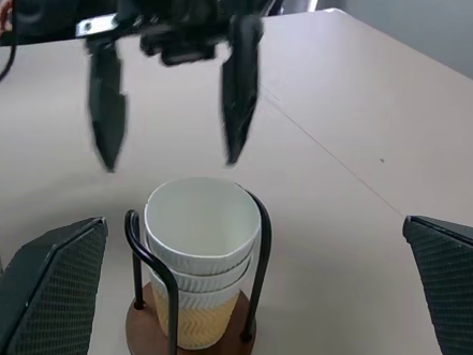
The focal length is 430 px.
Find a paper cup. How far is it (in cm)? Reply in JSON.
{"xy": [203, 223], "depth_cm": 28.0}
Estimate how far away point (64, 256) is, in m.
0.08
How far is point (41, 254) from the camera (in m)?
0.08
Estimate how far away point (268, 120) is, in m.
0.58
